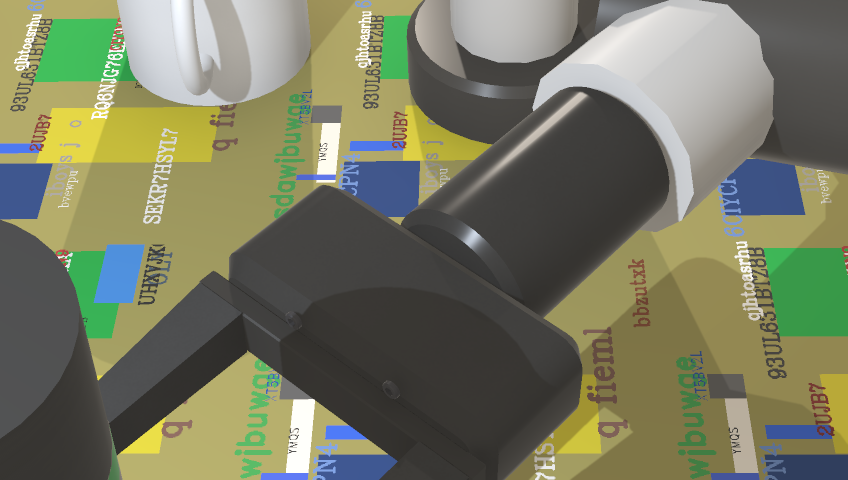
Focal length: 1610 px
How far is the point at x=285, y=278 from where the picture was taken? Tell me briefly. -> That's 422 millimetres.
please estimate depth for the point at x=437, y=15
Tell me briefly. -> The camera is 761 millimetres from the point at x=437, y=15.
What distance is there between the point at x=223, y=391 and the point at x=11, y=455? Tell me briefly. -> Looks like 374 millimetres.
How far back from the lens is the point at x=218, y=81? Tell me briefly. -> Approximately 763 millimetres.
